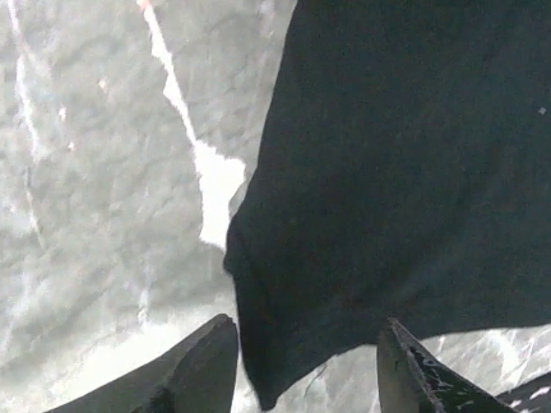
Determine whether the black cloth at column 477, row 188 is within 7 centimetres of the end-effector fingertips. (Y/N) N.
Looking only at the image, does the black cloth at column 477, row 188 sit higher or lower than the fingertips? Higher.
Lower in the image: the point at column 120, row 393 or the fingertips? The point at column 120, row 393.
